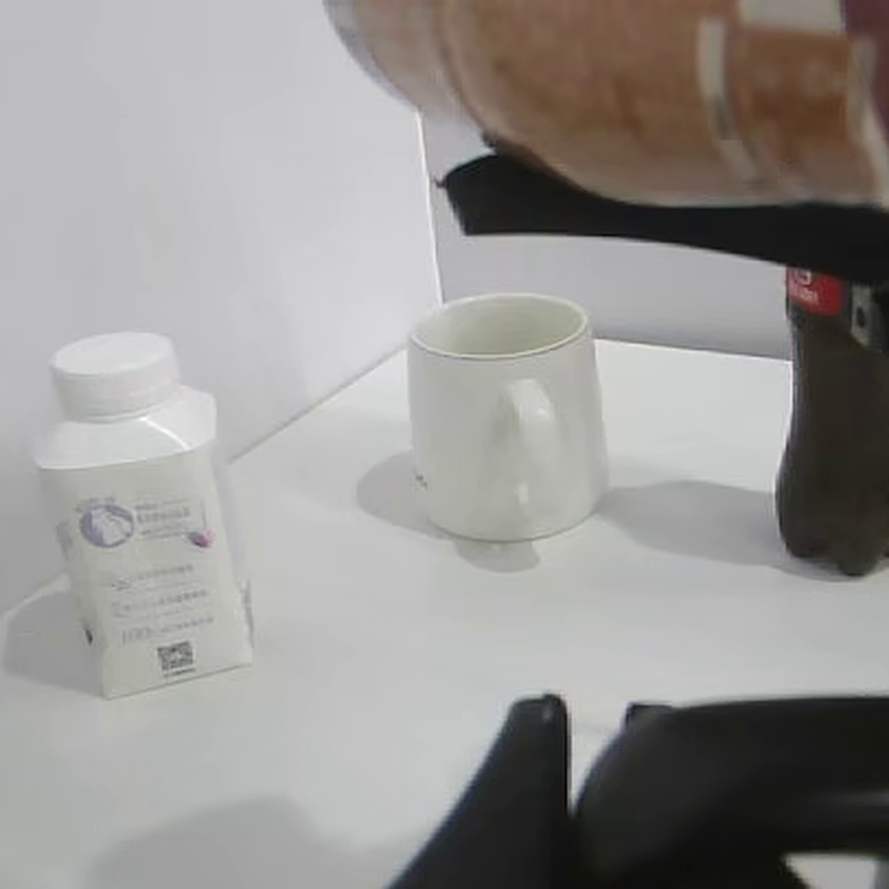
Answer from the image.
From the viewpoint of this photo, the bottle at x=132, y=465 is 370 mm away.
Measured along its longest side, the bottle at x=132, y=465 is about 130 mm.
